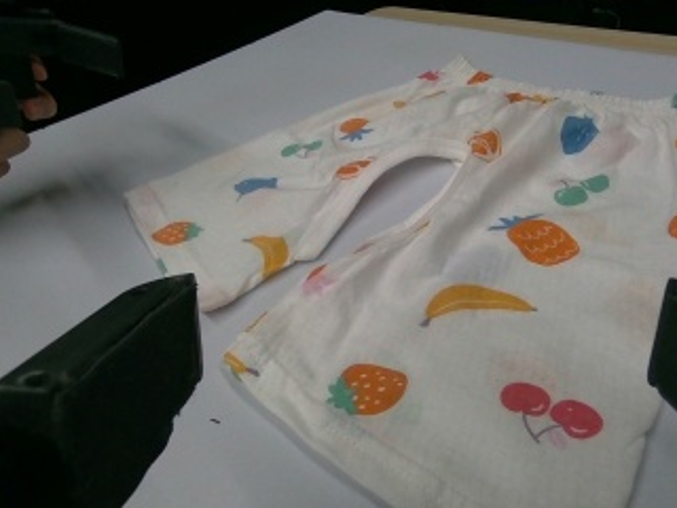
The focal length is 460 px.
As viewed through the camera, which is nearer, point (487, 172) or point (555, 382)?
point (555, 382)

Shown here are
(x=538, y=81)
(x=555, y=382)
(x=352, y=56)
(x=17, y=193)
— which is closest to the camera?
(x=555, y=382)

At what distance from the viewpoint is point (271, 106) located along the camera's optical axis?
41.5 centimetres

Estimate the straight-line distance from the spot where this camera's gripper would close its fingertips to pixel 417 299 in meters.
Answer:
0.093

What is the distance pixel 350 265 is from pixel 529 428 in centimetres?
10.4

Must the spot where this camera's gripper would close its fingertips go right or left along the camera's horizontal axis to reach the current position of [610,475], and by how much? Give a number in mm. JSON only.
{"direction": "right", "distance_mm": 65}

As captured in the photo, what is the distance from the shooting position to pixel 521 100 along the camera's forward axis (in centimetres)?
29.5

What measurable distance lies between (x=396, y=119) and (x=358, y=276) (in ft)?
0.509

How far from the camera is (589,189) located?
23.5 cm

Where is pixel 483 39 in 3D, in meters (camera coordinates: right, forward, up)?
(0.140, 0.431, 0.207)

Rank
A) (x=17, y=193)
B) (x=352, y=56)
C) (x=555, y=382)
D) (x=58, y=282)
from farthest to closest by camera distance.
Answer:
1. (x=352, y=56)
2. (x=17, y=193)
3. (x=58, y=282)
4. (x=555, y=382)

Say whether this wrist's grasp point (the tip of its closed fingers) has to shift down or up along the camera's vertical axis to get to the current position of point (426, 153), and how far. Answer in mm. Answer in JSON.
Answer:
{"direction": "up", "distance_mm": 68}

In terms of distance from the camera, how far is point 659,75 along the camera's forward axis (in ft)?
1.015

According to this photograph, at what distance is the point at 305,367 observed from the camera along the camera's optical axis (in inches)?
7.52

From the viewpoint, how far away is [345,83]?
1.375 feet

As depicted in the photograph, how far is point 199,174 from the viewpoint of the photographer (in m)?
0.341

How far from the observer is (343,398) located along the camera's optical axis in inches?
6.96

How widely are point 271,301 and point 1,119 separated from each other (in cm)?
16.1

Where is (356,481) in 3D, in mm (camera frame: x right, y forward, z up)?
(6, 153, -76)

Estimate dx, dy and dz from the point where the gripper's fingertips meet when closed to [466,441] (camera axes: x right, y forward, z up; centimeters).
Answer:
(2.5, 4.3, -5.8)

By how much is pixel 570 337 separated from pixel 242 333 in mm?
137

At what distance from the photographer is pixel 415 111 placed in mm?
321

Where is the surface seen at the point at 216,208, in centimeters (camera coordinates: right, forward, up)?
(-7.7, 30.2, 2.9)

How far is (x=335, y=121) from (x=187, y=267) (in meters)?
0.172

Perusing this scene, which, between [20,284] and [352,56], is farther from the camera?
[352,56]

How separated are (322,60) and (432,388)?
15.81 inches

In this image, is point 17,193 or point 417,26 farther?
point 417,26
